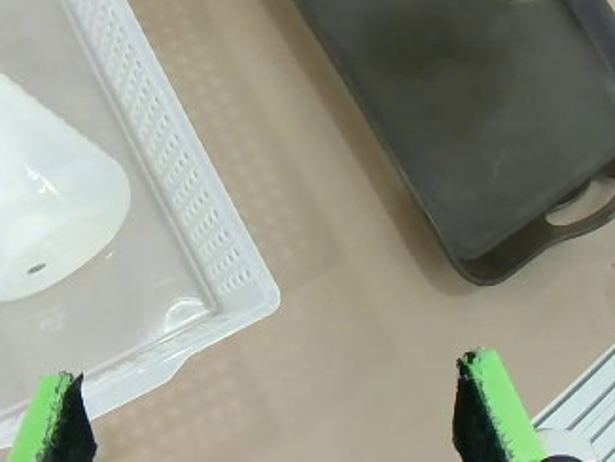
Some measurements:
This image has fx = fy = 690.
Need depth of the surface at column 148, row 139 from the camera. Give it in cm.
40.2 cm
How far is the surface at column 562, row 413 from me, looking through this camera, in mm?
629 mm
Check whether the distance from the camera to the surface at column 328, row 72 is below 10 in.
Nope
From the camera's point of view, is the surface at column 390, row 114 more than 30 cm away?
Yep
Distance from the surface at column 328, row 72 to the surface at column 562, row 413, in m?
0.406 m
